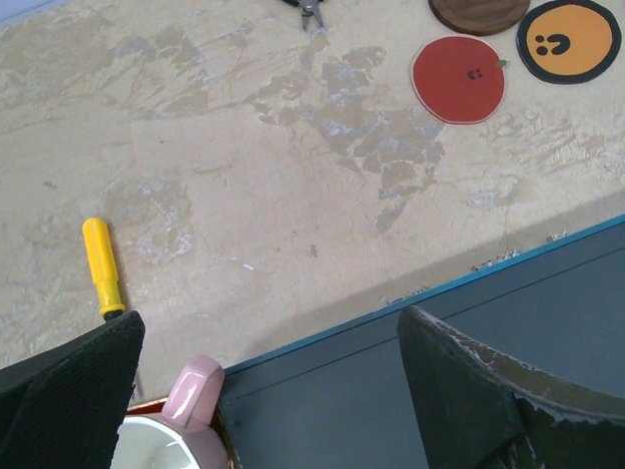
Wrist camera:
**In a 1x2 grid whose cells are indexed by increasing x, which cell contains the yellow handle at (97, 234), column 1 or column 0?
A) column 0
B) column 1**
A) column 0

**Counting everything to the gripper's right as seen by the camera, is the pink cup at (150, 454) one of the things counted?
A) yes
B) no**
B) no

